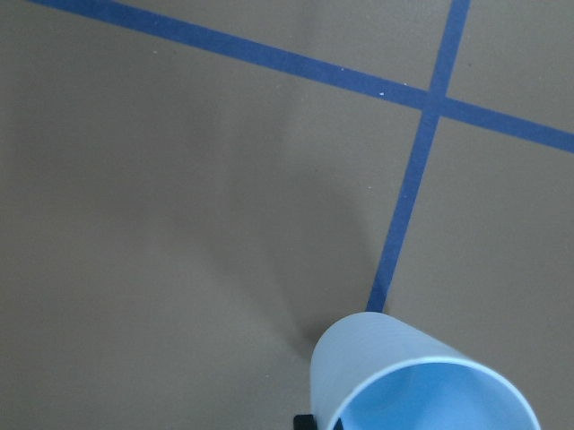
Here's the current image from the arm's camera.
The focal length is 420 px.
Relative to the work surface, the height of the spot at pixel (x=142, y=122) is 0 cm.
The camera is 21 cm above the work surface.
